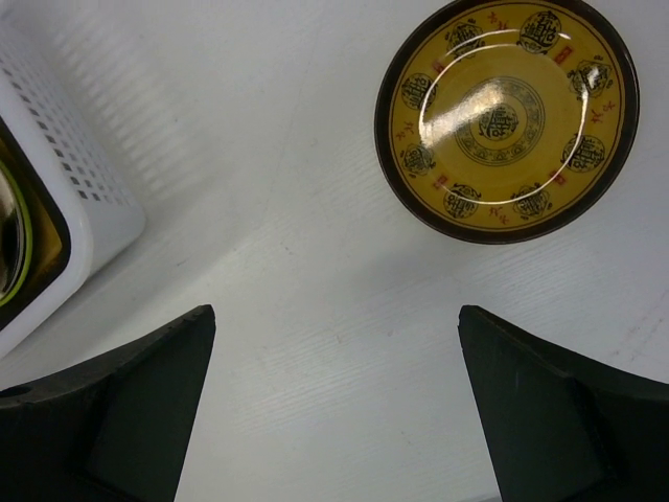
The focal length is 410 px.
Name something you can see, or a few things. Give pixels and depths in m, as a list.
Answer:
- countertop (262, 209): 0.314 m
- matching plate (507, 119): 0.257 m

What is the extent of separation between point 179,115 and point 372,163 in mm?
158

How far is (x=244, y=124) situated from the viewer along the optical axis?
307 mm

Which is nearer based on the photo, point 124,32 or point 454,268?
point 454,268

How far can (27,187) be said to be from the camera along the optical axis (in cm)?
31.8

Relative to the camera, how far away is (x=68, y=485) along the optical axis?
0.231ft

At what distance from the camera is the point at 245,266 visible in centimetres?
32.6

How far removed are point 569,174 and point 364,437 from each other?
24.1 cm

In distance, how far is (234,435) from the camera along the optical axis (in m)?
0.355

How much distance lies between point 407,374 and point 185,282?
194 mm

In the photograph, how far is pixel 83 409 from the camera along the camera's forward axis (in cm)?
7.4

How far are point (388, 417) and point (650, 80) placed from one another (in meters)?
0.281

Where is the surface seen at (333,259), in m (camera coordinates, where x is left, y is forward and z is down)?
(0.004, 0.306, 0.005)

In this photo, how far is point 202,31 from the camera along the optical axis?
304mm

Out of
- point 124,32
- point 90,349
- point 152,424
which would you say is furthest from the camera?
point 90,349

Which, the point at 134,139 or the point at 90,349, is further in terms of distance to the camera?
the point at 90,349

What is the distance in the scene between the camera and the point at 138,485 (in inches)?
3.69

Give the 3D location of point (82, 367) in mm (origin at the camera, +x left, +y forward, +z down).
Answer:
(58, 92, 26)
